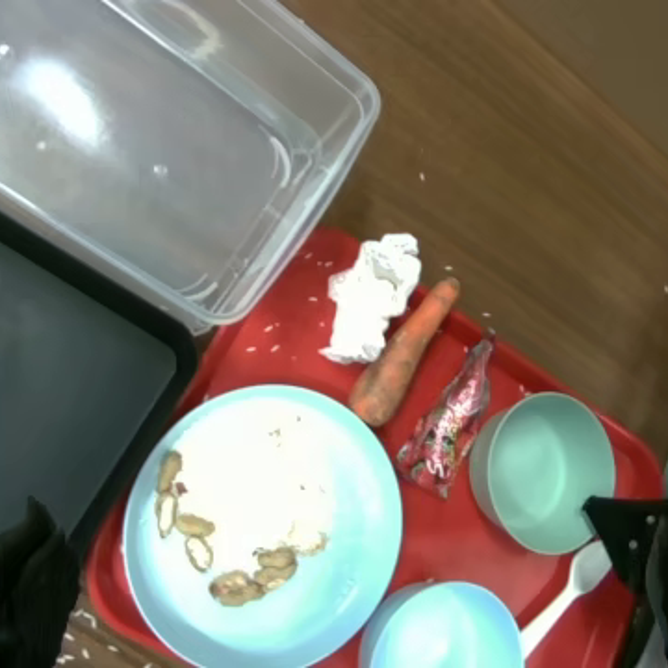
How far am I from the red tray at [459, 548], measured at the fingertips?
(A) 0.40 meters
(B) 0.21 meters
(A) 0.40 meters
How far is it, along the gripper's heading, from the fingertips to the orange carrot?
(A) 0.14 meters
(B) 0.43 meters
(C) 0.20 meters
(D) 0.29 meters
(D) 0.29 meters
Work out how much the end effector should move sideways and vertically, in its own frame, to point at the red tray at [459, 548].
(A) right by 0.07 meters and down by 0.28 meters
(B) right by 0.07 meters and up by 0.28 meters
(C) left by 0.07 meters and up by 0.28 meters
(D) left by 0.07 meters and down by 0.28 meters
(A) right by 0.07 meters and down by 0.28 meters
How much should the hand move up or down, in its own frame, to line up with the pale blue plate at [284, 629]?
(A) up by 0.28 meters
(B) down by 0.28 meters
(B) down by 0.28 meters
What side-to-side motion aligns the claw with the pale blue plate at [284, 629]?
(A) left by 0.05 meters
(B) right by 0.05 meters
(A) left by 0.05 meters
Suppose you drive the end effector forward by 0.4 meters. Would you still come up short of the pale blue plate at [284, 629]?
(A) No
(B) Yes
(A) No
